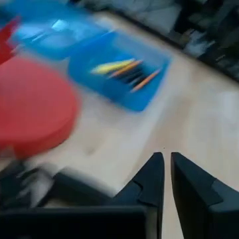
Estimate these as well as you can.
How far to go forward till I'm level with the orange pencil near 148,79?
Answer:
32.4 centimeters or so.
